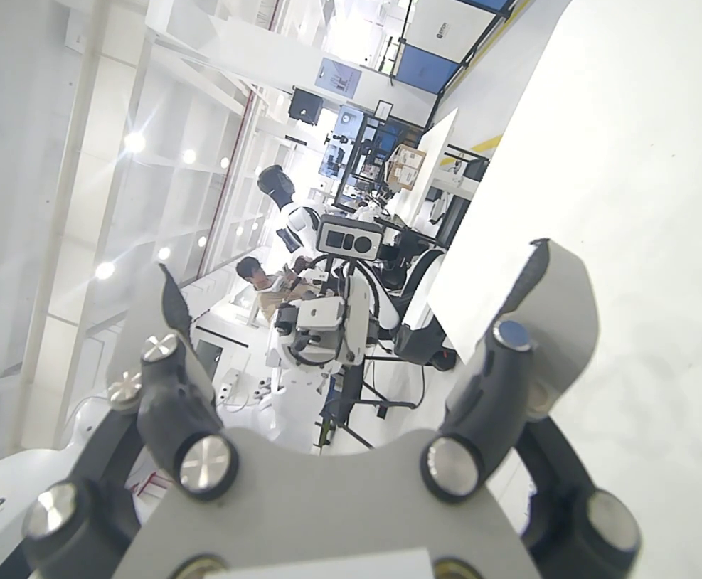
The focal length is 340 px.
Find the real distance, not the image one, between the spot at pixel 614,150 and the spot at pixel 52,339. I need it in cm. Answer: 500.8
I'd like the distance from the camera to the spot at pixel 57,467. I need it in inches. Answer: 14.1
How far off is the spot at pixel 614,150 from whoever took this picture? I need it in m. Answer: 0.300
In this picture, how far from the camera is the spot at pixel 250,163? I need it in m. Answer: 5.785
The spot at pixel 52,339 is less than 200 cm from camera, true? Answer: no
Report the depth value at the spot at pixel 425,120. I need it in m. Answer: 4.904
